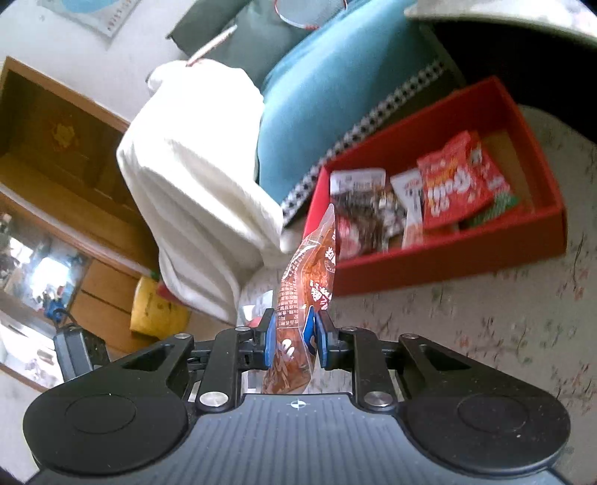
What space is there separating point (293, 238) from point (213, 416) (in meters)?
0.420

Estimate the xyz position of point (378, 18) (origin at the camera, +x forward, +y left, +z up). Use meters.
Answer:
(0.308, -0.129, 0.367)

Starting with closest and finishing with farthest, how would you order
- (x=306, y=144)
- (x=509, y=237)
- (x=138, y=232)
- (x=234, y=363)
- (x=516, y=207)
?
1. (x=234, y=363)
2. (x=509, y=237)
3. (x=516, y=207)
4. (x=306, y=144)
5. (x=138, y=232)

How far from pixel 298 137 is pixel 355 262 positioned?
0.757 feet

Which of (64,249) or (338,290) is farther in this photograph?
(64,249)

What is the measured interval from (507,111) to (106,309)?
202.7cm

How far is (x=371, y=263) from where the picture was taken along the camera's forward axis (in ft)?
0.824

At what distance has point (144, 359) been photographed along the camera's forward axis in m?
0.073

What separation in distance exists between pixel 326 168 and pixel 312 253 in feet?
0.971

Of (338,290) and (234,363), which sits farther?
(338,290)

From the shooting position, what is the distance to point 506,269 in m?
0.188

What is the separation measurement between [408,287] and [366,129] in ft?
0.775

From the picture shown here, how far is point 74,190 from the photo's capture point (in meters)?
1.435

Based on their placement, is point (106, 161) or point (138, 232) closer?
point (106, 161)

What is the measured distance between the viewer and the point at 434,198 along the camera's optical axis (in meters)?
0.251

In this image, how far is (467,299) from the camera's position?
0.685 ft

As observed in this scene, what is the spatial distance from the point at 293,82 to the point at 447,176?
380mm

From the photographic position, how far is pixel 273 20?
0.683 metres

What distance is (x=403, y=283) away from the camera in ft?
0.886

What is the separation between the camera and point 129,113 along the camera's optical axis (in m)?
1.093

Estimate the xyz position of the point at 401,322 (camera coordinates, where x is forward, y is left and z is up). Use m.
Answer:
(0.254, -0.103, -0.068)

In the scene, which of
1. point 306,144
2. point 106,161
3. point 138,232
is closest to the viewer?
point 306,144

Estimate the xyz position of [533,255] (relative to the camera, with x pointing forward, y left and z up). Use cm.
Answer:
(16.4, -19.0, -0.2)
